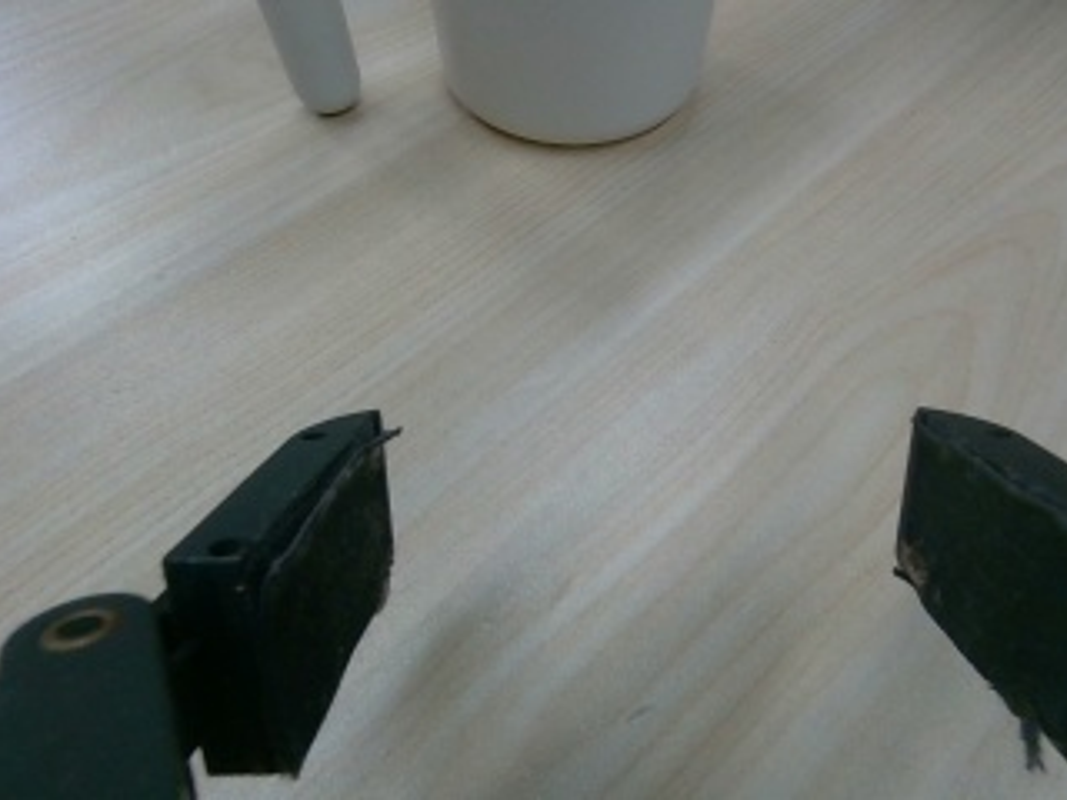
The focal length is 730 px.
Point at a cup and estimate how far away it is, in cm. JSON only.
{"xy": [571, 71], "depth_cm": 16.6}
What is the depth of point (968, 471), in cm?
8.1
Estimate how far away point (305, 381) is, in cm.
14.5
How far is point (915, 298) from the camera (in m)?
0.162
